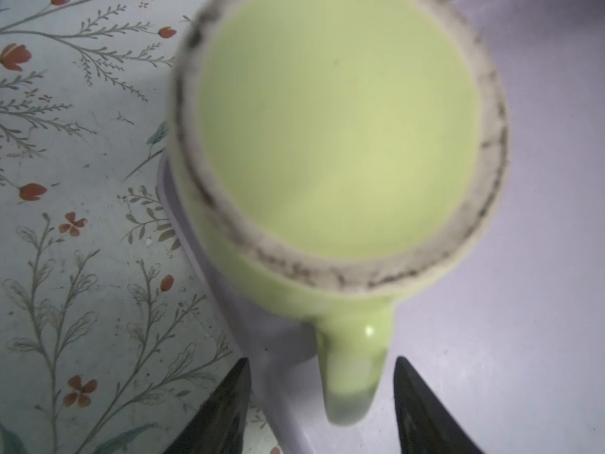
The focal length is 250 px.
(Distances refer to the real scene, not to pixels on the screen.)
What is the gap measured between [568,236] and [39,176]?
30.7 centimetres

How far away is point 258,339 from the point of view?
0.434ft

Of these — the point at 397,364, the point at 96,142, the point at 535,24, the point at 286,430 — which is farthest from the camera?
the point at 535,24

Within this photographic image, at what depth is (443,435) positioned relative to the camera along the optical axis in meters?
0.059

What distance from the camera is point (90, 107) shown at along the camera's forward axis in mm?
152

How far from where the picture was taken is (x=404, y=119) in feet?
0.148

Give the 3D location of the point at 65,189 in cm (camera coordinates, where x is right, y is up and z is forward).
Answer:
(-12.4, 1.8, 14.4)

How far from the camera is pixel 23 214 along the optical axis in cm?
14.1

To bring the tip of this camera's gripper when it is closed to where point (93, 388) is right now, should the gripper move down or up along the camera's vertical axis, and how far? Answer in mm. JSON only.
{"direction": "down", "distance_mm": 21}

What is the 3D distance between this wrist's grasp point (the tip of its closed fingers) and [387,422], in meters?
0.067

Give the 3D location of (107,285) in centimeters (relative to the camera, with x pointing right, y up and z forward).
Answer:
(-9.8, -2.8, 13.7)

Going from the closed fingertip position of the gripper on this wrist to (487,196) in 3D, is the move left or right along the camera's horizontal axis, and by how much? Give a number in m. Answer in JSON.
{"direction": "right", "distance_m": 0.025}

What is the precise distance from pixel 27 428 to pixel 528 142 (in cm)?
30.9

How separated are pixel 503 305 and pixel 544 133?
0.113m

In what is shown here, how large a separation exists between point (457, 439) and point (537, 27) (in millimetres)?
255

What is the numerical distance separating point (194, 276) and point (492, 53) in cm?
23.5

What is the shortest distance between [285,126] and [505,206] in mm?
168

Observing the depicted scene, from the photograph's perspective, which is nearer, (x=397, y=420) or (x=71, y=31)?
(x=397, y=420)

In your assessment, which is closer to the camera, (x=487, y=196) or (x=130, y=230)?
(x=487, y=196)

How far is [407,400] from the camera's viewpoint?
76mm

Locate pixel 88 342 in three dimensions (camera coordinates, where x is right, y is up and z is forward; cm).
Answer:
(-10.4, -5.3, 13.2)

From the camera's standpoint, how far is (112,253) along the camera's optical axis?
0.457 feet

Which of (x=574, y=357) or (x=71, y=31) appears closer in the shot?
(x=574, y=357)

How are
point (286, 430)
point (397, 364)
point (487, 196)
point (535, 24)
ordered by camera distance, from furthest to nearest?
point (535, 24)
point (286, 430)
point (397, 364)
point (487, 196)

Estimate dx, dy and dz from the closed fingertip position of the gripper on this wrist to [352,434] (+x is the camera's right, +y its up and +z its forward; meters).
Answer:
(0.019, -0.047, 0.033)

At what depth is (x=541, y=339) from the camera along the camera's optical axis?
0.138 meters

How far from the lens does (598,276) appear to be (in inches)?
5.71
